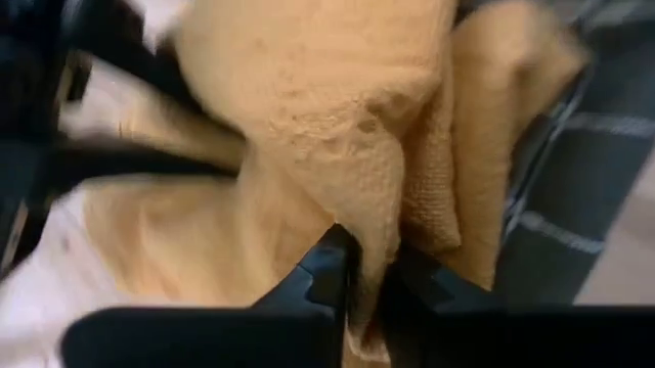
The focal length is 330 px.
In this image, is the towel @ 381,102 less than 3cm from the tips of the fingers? no
